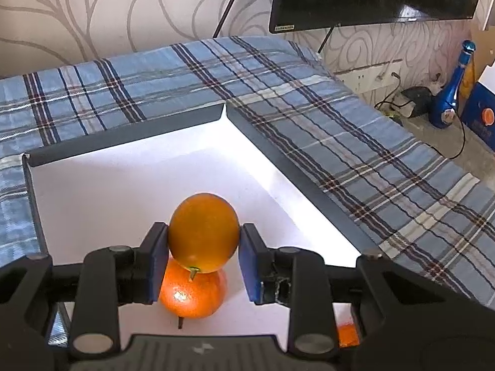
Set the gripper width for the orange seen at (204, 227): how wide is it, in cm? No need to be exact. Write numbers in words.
Three centimetres.

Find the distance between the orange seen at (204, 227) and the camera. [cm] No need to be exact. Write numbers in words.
Fourteen centimetres.

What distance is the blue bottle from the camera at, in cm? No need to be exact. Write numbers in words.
One hundred three centimetres.

